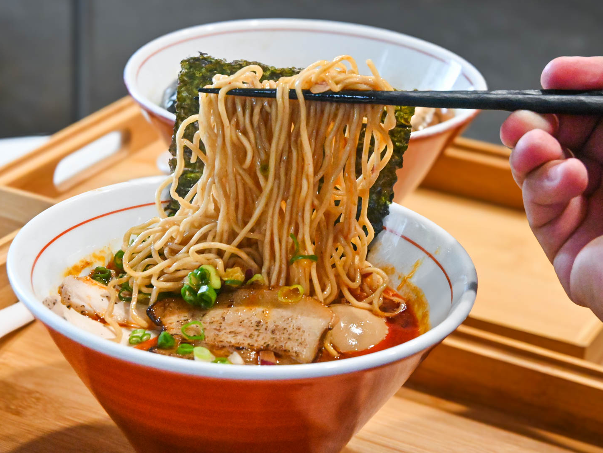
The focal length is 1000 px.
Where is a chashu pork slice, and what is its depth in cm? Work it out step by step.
Location: (253, 322)
Edge pixels: (148, 312), (328, 328)
Apparent span = √((328 − 148)² + (328 − 312)²) = 181 px
True span ≈ 7.6 cm
Depth = focal length × true span ÷ apparent span = 1000 × 7.6 ÷ 181 = 42.0 cm
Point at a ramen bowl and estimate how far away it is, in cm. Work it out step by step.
Location: (305, 51)
Edge pixels: (140, 49), (487, 87)
Apparent span = √((487 − 140)² + (87 − 49)²) = 349 px
True span ≈ 22.0 cm
Depth = focal length × true span ÷ apparent span = 1000 × 22.0 ÷ 349 = 63.0 cm
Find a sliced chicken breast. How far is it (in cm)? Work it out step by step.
Location: (92, 299)
Edge pixels: (61, 285), (145, 317)
Apparent span = √((145 − 61)² + (317 − 285)²) = 90 px
True span ≈ 3.9 cm
Depth = focal length × true span ÷ apparent span = 1000 × 3.9 ÷ 90 = 43.3 cm
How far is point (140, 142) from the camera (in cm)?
71.6
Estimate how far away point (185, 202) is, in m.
0.455
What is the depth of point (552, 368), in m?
0.486
